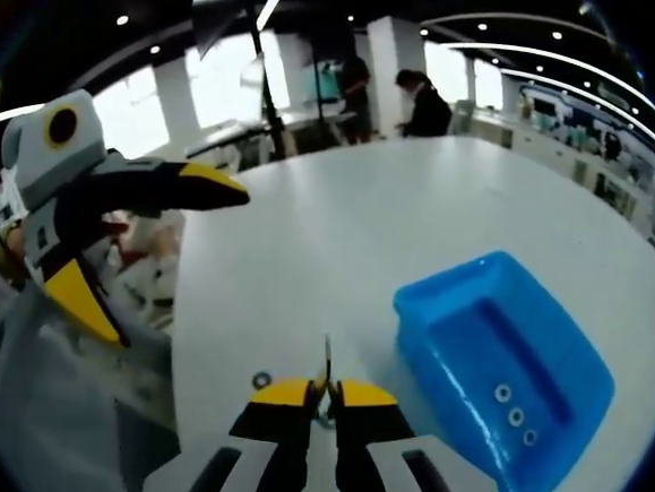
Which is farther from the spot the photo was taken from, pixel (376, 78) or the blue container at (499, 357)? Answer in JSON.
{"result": "pixel (376, 78)"}

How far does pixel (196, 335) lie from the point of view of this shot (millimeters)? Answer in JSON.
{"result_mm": 198}

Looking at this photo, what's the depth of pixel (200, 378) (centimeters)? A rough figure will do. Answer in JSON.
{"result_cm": 16}

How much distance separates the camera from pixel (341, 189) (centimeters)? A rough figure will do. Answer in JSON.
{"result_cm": 44}

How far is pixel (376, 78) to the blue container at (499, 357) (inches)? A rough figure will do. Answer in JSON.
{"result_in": 165}

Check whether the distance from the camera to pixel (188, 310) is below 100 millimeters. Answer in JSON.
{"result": false}

